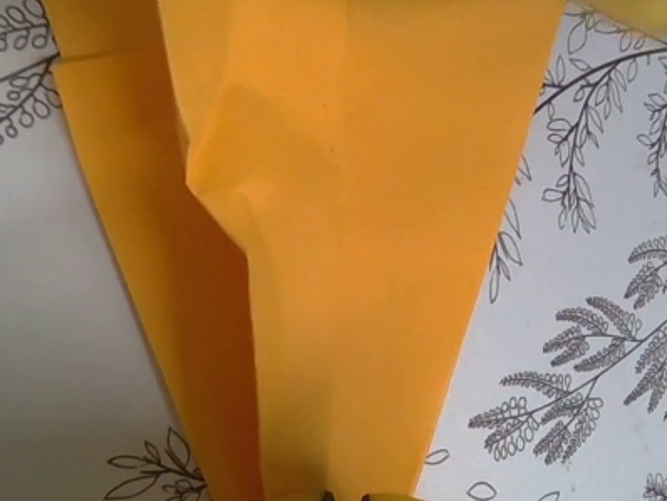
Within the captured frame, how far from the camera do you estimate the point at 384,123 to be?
10.6 cm

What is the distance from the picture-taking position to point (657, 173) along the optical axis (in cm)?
14.5

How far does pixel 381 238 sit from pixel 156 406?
4.3 cm

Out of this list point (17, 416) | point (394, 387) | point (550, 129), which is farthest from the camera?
point (550, 129)

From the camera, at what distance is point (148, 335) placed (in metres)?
0.084

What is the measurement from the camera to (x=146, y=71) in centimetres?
8.5

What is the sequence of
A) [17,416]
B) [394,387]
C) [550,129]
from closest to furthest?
[17,416] → [394,387] → [550,129]

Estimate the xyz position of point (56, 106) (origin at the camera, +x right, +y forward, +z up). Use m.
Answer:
(-0.035, 0.082, 0.018)

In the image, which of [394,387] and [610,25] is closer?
[394,387]

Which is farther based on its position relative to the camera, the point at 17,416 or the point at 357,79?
the point at 357,79

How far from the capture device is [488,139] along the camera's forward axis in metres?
0.117

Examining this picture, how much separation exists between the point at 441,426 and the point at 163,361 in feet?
0.159

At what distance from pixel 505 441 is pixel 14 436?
0.079m

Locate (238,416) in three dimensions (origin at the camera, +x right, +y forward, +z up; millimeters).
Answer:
(-13, 88, -23)

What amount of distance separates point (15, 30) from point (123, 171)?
0.069ft

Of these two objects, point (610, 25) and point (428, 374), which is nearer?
point (428, 374)

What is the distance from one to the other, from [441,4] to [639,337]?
0.260 ft

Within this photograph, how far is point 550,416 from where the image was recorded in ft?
0.395

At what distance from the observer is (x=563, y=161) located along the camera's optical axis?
0.130 metres

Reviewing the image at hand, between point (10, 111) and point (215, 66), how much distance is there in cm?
2.7

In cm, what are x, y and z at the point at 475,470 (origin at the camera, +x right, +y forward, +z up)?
(2.4, 11.0, -3.8)

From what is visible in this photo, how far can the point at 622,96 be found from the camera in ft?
0.464

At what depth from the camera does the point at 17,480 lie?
0.247 feet
